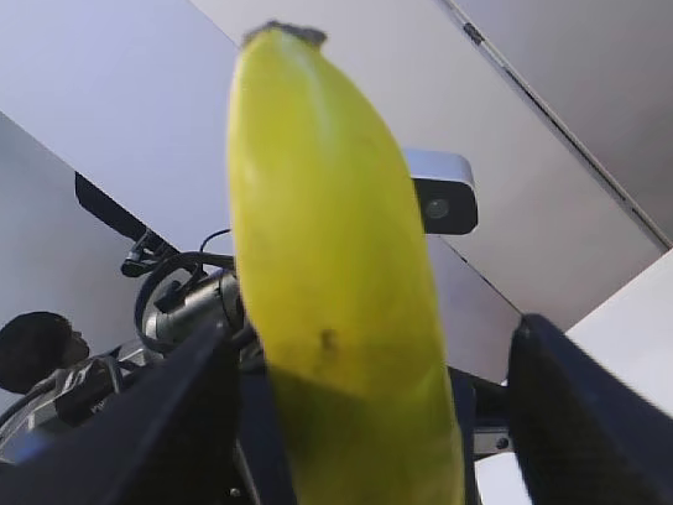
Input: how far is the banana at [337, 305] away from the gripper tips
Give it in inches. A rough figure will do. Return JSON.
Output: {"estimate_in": 1}
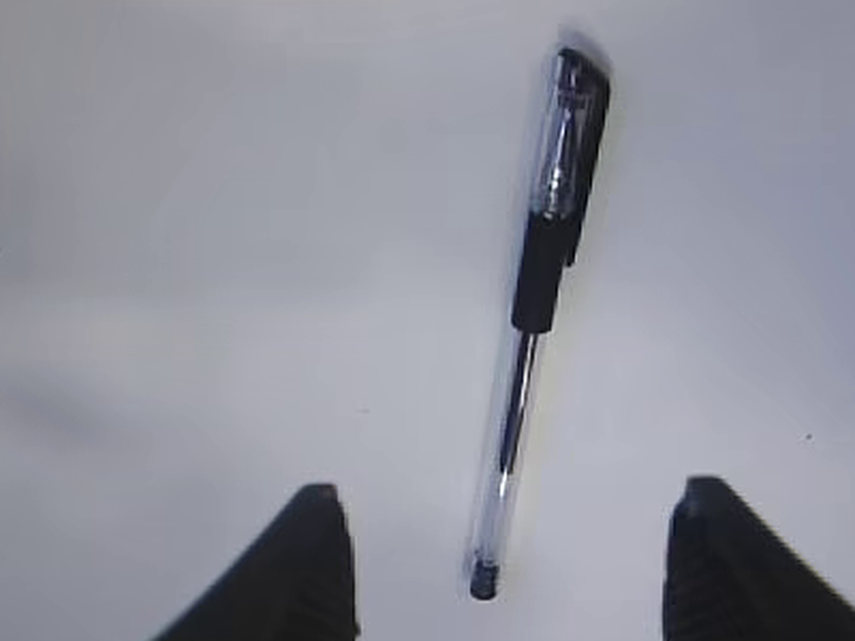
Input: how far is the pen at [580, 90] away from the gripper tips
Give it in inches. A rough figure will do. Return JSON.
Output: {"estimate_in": 5}
